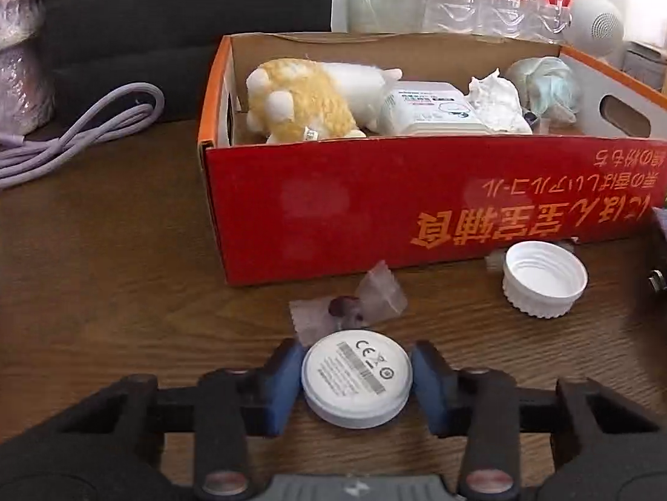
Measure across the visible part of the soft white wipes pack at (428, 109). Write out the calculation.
True size ≈ 5.9 cm
Opposite edges: (381, 109), (471, 109)
Size in pixels = 471 - 381 = 90 px
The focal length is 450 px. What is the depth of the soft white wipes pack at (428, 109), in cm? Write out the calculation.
Depth = focal length · true size / size in pixels = 450 · 5.9 / 90 = 29.5 cm
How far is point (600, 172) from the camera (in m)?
0.207
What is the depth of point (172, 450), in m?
0.134
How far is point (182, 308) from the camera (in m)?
0.188
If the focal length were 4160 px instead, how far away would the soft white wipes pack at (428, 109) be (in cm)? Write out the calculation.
Depth = focal length · true size / size in pixels = 4160 · 5.9 / 90 = 272.7 cm
